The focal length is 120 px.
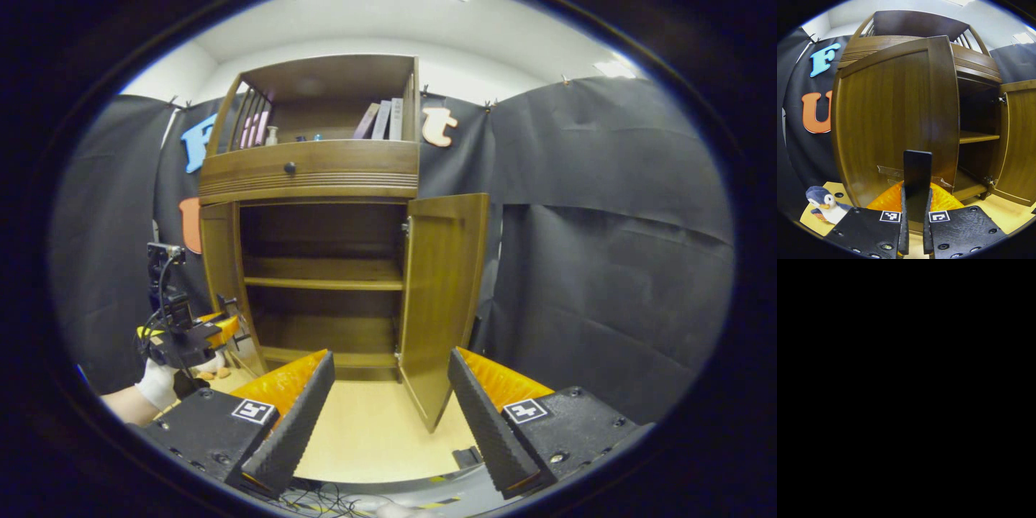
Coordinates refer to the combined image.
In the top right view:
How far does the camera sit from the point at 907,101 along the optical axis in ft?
0.49

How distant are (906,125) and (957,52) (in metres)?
0.32

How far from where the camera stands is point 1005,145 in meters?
0.28

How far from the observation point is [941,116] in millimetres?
128

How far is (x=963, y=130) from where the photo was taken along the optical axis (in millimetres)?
514

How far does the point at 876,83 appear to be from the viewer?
0.17 metres

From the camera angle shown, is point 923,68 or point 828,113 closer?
point 923,68

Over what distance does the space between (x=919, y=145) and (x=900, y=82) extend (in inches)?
4.01

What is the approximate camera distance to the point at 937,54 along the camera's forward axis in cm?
11.7

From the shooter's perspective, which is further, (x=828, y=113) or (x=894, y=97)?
(x=828, y=113)

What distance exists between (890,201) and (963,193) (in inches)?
17.21

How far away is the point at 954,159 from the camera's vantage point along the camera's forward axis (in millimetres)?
121

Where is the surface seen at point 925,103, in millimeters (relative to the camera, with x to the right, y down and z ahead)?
(23, -37, 140)

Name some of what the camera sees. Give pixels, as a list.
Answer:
- handle (917, 172)

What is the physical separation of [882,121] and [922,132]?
0.06 meters

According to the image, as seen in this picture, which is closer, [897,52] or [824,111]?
[897,52]

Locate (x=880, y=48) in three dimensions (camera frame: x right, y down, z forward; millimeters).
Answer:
(-77, -243, 227)

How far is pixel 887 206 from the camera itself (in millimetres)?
77
